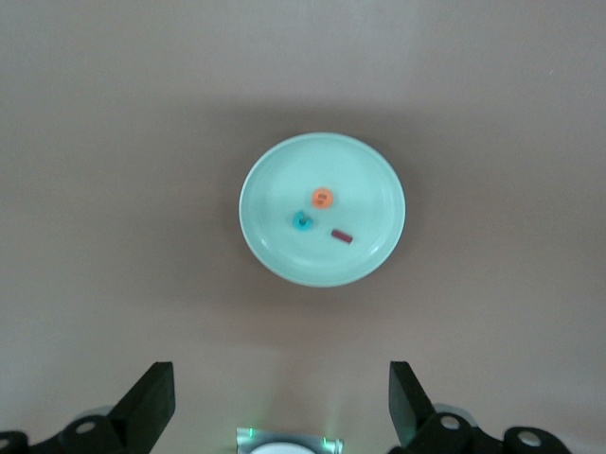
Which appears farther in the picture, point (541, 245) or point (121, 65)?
point (541, 245)

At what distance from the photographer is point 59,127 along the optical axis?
431 mm

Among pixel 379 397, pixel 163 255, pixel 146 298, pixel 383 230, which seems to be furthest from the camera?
pixel 379 397

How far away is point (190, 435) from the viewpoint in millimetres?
669

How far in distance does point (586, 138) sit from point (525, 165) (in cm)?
6.8

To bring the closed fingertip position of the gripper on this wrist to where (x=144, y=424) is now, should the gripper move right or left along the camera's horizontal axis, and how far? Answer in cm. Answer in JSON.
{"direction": "left", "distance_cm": 4.4}

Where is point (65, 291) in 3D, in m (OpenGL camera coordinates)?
(-0.354, -0.090, -0.537)

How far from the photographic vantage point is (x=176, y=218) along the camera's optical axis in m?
0.48

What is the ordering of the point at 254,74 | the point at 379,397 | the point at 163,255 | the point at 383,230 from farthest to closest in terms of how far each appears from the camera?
the point at 379,397, the point at 163,255, the point at 383,230, the point at 254,74

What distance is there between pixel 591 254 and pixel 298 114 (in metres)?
0.42

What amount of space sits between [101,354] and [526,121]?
0.69m

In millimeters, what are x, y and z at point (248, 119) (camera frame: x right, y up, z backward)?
(-66, 128, -419)

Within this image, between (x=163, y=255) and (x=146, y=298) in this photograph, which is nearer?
(x=163, y=255)

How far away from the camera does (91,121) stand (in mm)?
427

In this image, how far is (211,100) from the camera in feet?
1.35

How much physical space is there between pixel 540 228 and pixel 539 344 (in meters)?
0.20

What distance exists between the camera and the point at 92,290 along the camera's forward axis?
21.01 inches

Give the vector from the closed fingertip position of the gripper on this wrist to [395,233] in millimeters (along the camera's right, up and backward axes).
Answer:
(119, 60, -283)

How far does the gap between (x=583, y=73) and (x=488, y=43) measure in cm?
10.8

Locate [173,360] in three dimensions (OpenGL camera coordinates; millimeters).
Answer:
(-213, -209, -588)

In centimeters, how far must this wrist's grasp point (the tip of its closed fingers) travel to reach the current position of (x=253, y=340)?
41.9

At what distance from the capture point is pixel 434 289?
50.8 cm

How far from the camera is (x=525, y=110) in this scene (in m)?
0.40

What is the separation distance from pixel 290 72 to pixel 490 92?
0.22 meters

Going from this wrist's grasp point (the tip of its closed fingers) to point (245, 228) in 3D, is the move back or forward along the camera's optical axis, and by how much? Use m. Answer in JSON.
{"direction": "forward", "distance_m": 0.288}

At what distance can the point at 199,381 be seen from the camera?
0.61 m

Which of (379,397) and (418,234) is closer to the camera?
(418,234)
